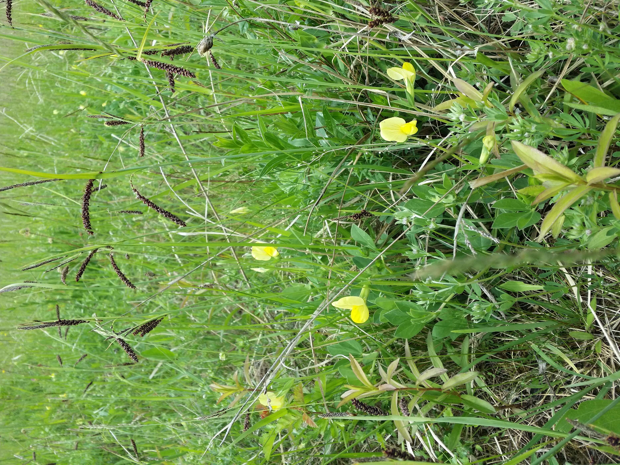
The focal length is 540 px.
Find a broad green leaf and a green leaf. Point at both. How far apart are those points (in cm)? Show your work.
Broad green leaf: pixel (543, 162), depth ~ 28.1 cm
Green leaf: pixel (519, 286), depth ~ 37.8 cm
Gap in the image plane ~ 8.5 cm
Depth gap = 37.8 - 28.1 = 9.7 cm
Distance = sqrt(gap in the image plane**2 + depth gap**2) = sqrt(8.5**2 + 9.7**2) = 12.9 cm
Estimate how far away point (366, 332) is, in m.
0.45
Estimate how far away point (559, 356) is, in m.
0.41
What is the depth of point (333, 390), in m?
0.46
